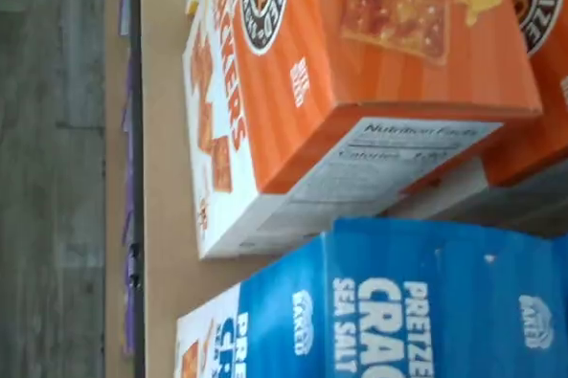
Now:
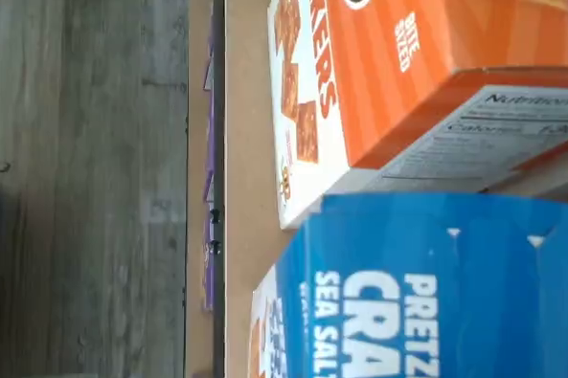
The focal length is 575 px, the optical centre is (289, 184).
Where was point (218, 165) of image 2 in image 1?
[138, 201]
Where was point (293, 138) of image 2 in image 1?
[209, 171]
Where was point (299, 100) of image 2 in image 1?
[213, 136]
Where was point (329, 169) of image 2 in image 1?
[240, 197]
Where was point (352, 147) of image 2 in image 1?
[260, 176]
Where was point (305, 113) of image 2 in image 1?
[219, 147]
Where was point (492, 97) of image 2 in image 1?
[370, 127]
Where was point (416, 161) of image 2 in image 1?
[316, 186]
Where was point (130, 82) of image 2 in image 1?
[44, 125]
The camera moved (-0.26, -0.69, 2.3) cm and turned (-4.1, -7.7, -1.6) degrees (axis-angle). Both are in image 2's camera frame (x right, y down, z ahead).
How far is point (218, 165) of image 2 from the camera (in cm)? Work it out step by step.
Same point in image 1: (138, 201)
Lens distortion: small
With the camera's turn undone = (138, 201) rotated by (4.1, 7.7, 1.6) degrees = (218, 157)
Shift in y = 157 − 165 = -8 px, too small to triangulate
Estimated depth ≈ 38.4 cm
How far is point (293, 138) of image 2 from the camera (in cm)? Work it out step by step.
Same point in image 1: (209, 171)
Lens distortion: small
With the camera's turn undone = (209, 171) rotated by (4.1, 7.7, 1.6) degrees = (288, 129)
Shift in y = 129 − 138 = -9 px, too small to triangulate
Estimated depth ≈ 28.5 cm
